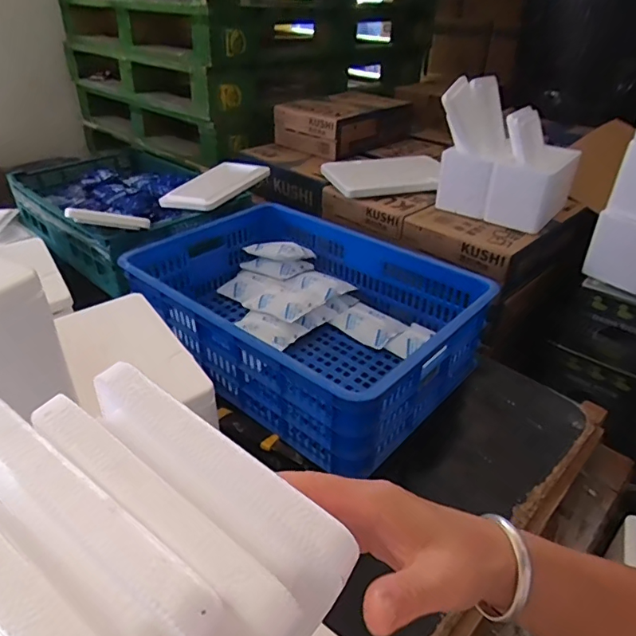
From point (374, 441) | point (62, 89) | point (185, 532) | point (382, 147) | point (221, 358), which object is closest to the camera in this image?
point (185, 532)

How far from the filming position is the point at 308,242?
1.124 meters

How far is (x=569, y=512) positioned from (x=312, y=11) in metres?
1.644

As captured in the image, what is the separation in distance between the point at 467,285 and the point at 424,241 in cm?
22.2

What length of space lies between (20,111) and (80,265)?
46.08 inches

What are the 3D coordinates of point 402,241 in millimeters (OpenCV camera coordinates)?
(198, -178, 1159)

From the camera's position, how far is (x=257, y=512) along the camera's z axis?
0.234 meters

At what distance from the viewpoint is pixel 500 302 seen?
1068mm

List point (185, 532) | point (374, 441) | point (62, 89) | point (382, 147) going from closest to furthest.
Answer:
1. point (185, 532)
2. point (374, 441)
3. point (382, 147)
4. point (62, 89)

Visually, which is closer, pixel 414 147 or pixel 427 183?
pixel 427 183

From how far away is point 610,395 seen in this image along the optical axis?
1045 millimetres

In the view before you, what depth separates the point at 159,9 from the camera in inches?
58.49

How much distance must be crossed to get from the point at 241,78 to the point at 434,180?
72.4 cm

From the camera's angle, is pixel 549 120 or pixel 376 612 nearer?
pixel 376 612

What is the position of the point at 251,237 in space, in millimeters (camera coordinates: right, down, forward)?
(-157, -190, 1166)

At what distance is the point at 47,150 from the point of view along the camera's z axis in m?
2.048

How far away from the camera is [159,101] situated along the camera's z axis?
167.3 cm

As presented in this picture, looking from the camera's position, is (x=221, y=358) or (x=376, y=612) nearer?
(x=376, y=612)

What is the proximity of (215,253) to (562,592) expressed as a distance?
3.116ft

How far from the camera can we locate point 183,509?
8.77 inches

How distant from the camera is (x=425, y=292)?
0.982 metres

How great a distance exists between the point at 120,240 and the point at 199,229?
169 millimetres

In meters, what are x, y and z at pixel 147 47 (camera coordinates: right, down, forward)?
(-0.548, -0.872, 1.596)
